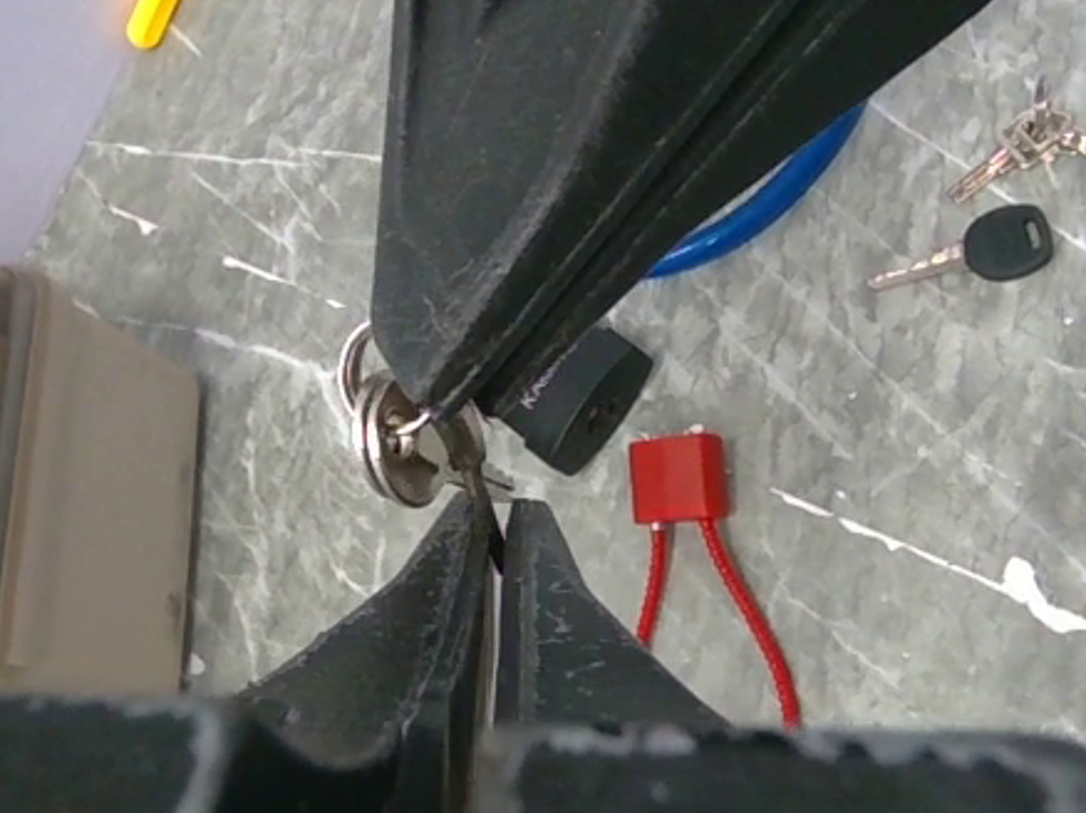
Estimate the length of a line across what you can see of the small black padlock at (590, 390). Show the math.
Real size ~ 5.7 cm
Endpoints: (531, 450), (636, 345)
Apparent size = sqrt((636 - 531)**2 + (450 - 345)**2) = 148 px
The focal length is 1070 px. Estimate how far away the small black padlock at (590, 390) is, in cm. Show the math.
Distance from the camera = focal length * real size / apparent size = 1070 * 5.7 / 148 = 41.2 cm
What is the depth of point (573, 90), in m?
0.096
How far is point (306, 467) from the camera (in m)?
0.497
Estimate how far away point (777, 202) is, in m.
0.419
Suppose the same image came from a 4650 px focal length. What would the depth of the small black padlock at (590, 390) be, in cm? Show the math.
Distance from the camera = focal length * real size / apparent size = 4650 * 5.7 / 148 = 179.1 cm
